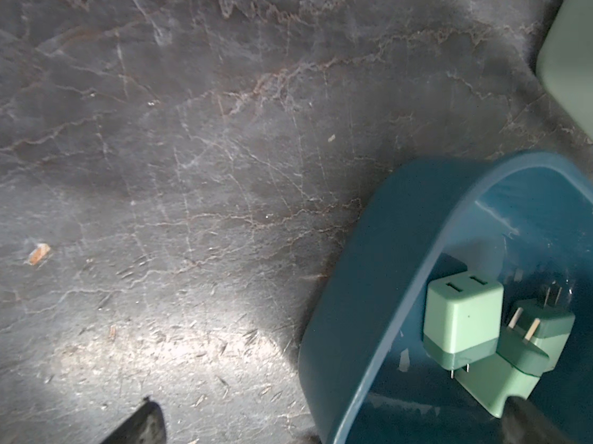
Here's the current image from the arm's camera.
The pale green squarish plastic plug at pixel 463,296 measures 0.045 meters across.
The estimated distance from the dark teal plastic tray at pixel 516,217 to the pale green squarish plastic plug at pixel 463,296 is 0.066 meters.
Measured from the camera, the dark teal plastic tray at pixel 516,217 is 0.224 meters away.
